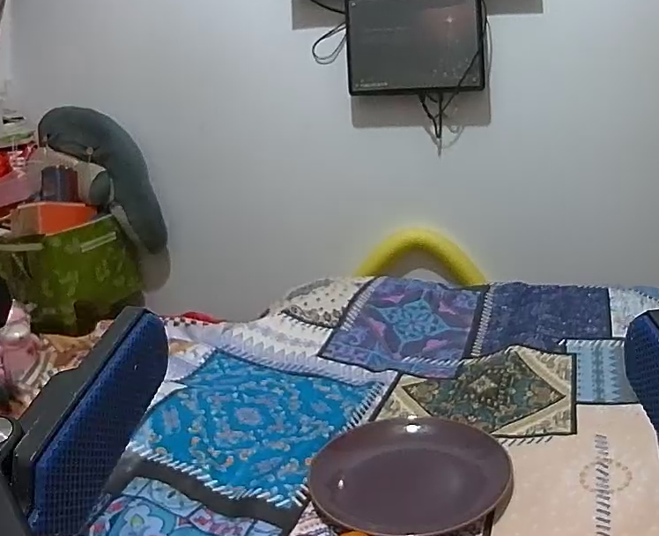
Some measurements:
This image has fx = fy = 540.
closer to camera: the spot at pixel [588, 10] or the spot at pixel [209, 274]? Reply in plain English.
The spot at pixel [588, 10] and the spot at pixel [209, 274] differ in depth, and the closer of them is the spot at pixel [588, 10].

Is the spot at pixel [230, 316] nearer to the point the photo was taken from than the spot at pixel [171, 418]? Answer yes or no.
No.

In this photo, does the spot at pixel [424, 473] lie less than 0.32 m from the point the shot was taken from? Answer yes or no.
No.

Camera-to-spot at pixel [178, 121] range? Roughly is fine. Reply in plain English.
The spot at pixel [178, 121] has a depth from the camera of 1.8 m.

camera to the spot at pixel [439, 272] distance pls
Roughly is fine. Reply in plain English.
In this image, the depth of the spot at pixel [439, 272] is roughly 1.6 m.

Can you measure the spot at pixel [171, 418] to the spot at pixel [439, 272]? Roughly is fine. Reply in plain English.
The Euclidean distance from the spot at pixel [171, 418] to the spot at pixel [439, 272] measures 1.2 m.

